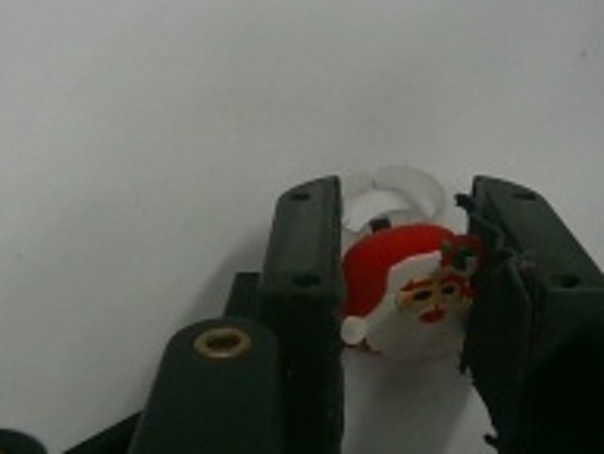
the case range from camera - no case in view
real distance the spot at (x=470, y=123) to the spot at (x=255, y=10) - 52 mm
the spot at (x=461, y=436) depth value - 106 mm
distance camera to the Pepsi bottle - not in the image
